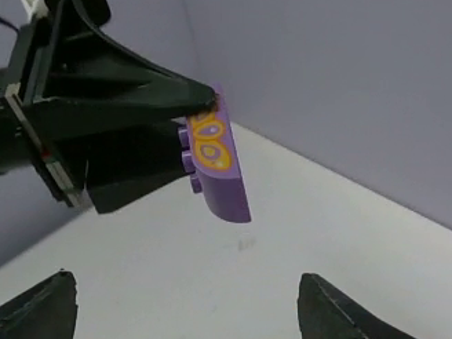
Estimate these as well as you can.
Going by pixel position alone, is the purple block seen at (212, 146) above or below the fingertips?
The purple block seen at (212, 146) appears above the fingertips in the photo.

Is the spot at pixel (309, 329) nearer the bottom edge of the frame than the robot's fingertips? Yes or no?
Yes.

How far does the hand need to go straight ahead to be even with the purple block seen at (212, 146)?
9.3 cm or so.

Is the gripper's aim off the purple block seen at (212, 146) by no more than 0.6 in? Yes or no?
no

